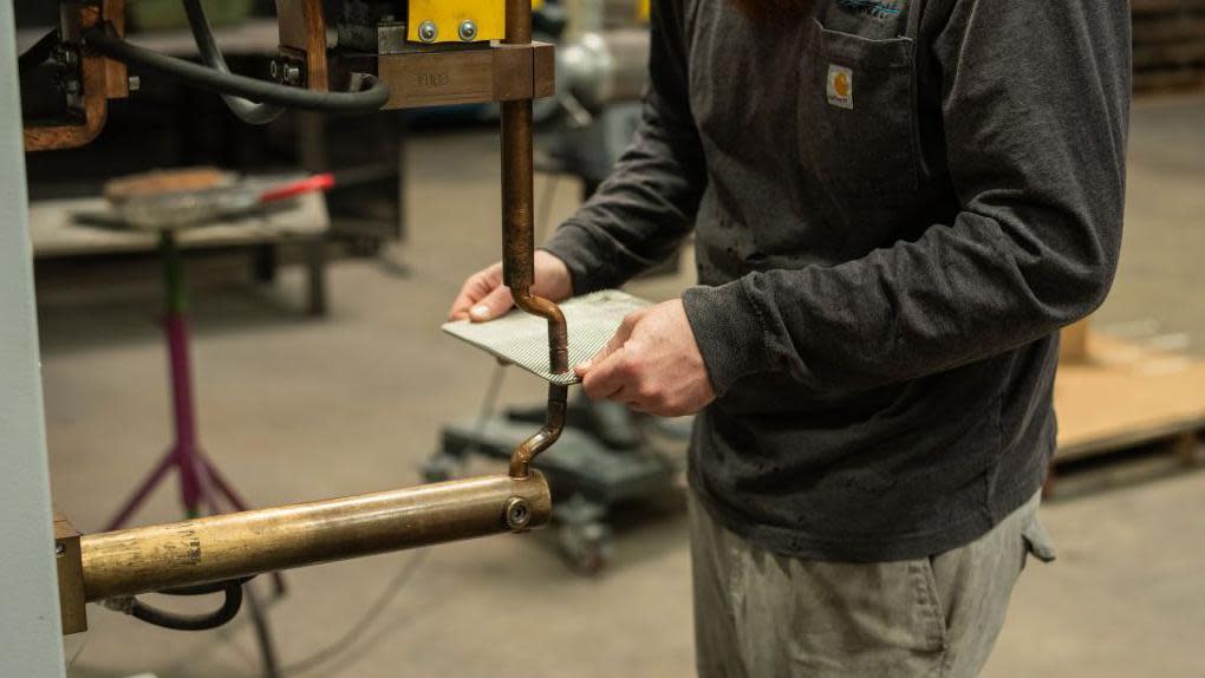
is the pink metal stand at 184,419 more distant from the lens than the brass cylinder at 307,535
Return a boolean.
True
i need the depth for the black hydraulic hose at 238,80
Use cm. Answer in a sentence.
From where the picture was taken, the black hydraulic hose at 238,80 is about 193 centimetres away.
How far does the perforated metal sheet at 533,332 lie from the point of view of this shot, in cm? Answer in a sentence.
From the lens, the perforated metal sheet at 533,332 is about 244 centimetres away.
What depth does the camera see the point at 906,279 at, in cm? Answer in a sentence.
The camera is separated from the point at 906,279 by 224 centimetres.
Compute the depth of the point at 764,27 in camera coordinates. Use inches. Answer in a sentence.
The camera is separated from the point at 764,27 by 97 inches.
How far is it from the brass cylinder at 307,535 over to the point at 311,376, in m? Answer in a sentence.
The straight-line distance between the brass cylinder at 307,535 and the point at 311,376 is 4.35 metres.
